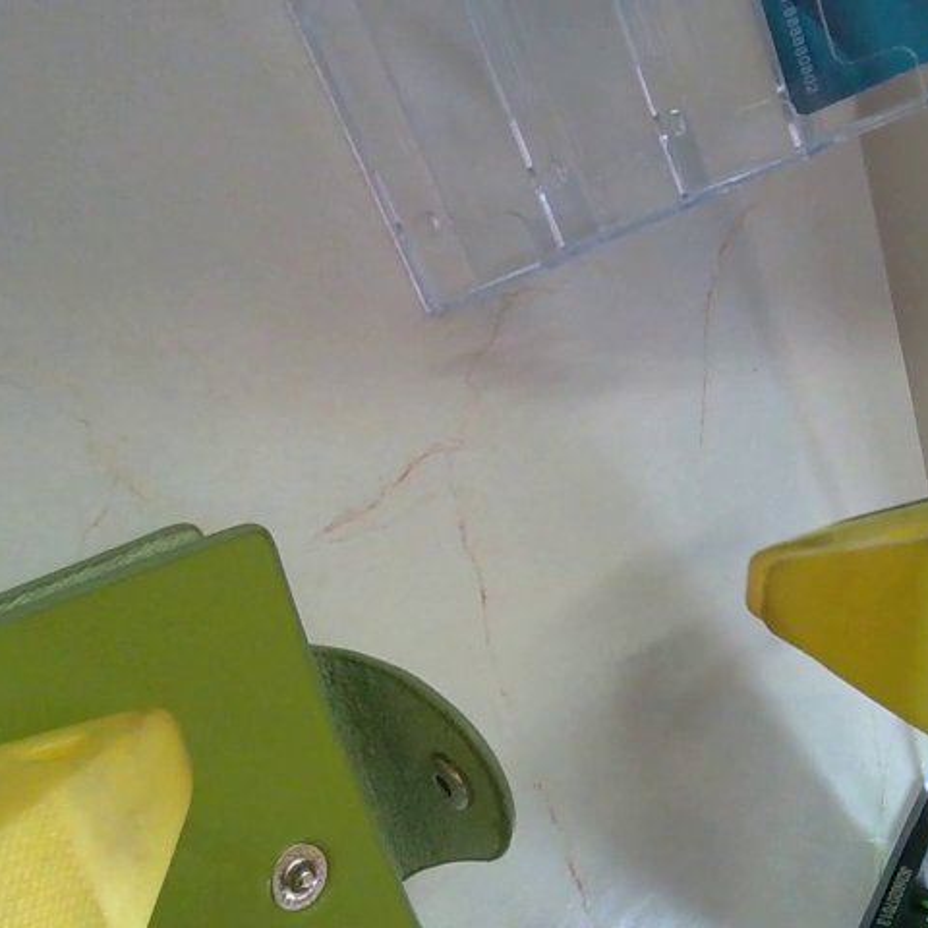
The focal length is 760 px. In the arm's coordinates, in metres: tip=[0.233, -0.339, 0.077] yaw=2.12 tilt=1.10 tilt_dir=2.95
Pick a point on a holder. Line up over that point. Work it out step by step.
Holder: at (221, 658)
Spot straight below the gripper: (348, 732)
Gap right in the picture ≈ -0.020 m
Gap up in the picture ≈ 0.011 m
Picture right, in the arm's axes = (cos(yaw), sin(yaw)) = (cos(2.12), sin(2.12)) = (-0.522, 0.853)
Picture up, in the arm's axes = (-sin(yaw), cos(yaw)) = (-0.853, -0.522)
Move = gap right × picture right + gap up × picture up = -0.020 × (-0.522, 0.853) + 0.011 × (-0.853, -0.522) = (0.001, -0.023) m
New position = tip + move = (0.233, -0.339) + (0.001, -0.023) = (0.234, -0.362) m
Length of the move = √(0.001² + (-0.023)²) = 0.023 m
Lined up before moving (within 0.02 m)? 0.023 ≥ 0.02, so no
